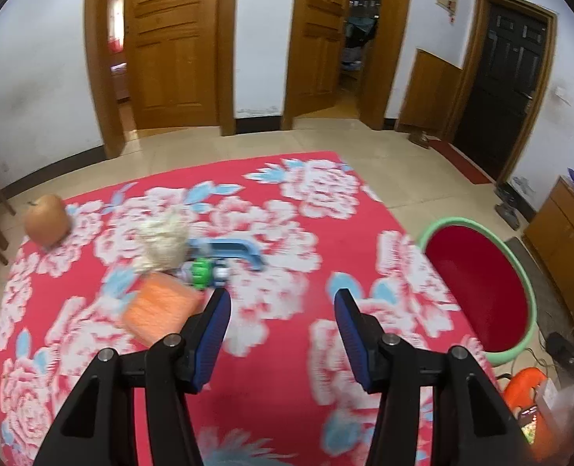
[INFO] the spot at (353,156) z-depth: 154.7 cm
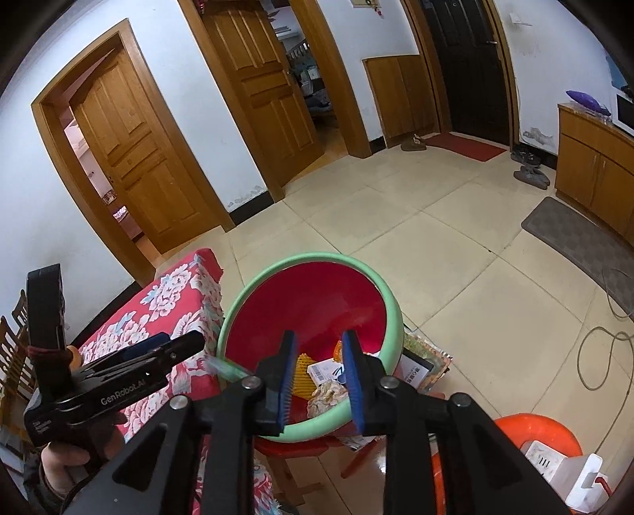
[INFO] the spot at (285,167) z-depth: 202.5 cm
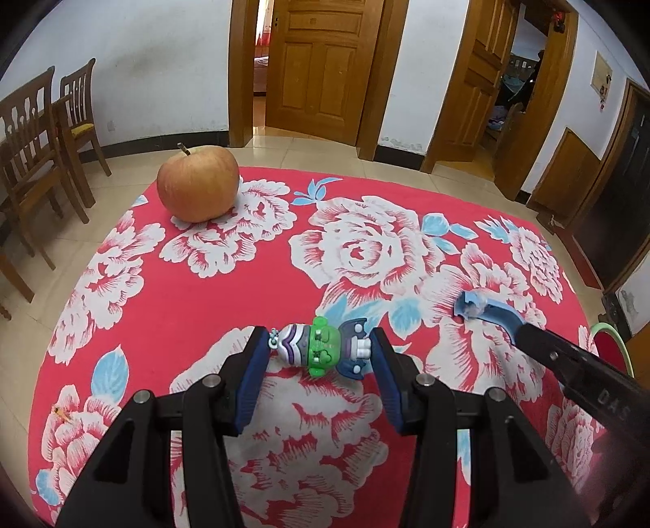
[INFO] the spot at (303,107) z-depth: 158.8 cm
